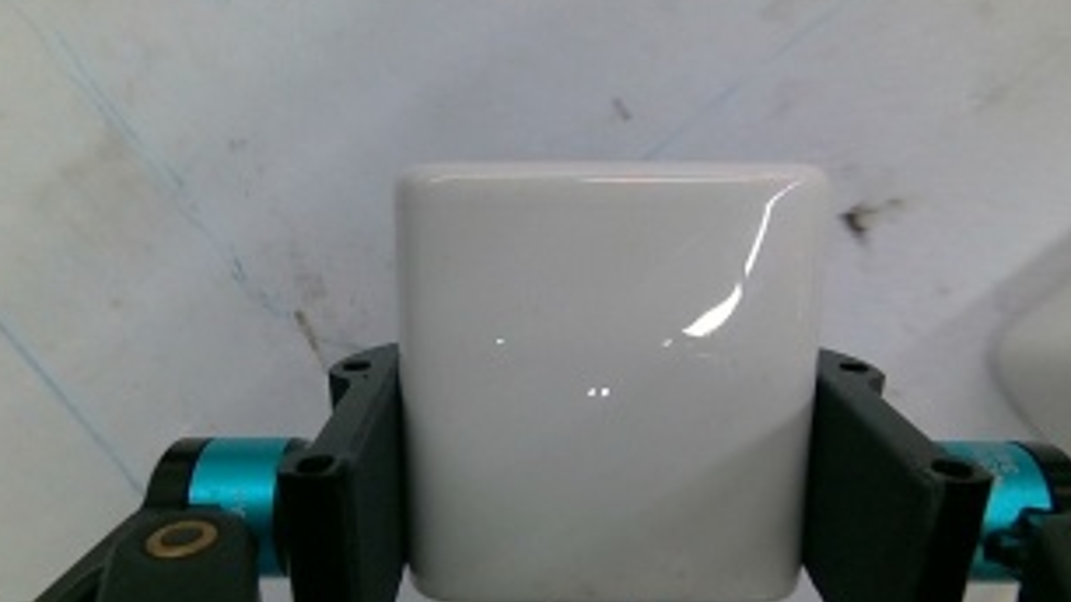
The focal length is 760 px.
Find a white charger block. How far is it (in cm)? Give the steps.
Position in the image: (607, 281)
Opposite edges: (614, 166), (614, 600)
Apparent size = 600 - 166 = 434 px
Actual size: about 5.3 cm
Depth = focal length * actual size / apparent size = 760 * 5.3 / 434 = 9.3 cm
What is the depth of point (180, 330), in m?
0.176
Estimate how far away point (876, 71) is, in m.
0.166
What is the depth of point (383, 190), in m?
0.171
